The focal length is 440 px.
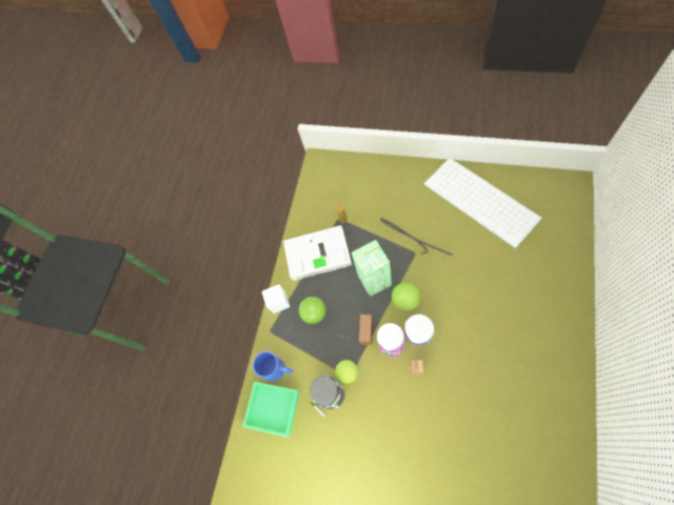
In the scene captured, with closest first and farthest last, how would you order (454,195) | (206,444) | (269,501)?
(269,501), (454,195), (206,444)

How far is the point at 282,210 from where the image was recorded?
257.3 centimetres

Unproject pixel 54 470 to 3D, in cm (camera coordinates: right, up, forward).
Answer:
(-140.6, -108.6, 217.6)

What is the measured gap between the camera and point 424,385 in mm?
1230

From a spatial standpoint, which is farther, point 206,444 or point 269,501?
point 206,444

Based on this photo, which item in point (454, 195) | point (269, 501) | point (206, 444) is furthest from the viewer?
point (206, 444)

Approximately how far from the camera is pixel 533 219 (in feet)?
4.457

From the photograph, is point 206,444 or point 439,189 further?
point 206,444

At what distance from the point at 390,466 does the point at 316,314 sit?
455mm

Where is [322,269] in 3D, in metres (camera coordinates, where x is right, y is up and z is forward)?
(-0.045, -0.055, 1.392)

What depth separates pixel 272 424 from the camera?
1.246 m

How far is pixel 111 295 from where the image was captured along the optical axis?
2.519 meters

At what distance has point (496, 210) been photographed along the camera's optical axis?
1387 mm

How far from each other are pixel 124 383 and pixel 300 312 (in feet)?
4.937

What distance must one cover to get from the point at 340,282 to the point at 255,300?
1.103 metres

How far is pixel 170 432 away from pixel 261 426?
3.849 feet

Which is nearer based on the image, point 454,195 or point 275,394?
point 275,394

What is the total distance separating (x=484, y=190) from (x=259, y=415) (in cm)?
98.3

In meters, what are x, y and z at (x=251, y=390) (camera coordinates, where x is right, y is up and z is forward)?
(-0.254, -0.410, 1.295)

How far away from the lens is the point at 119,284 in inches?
99.93

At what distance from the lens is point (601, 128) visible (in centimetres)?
248.1

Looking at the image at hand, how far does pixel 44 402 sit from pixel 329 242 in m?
1.957

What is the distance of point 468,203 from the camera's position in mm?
1415
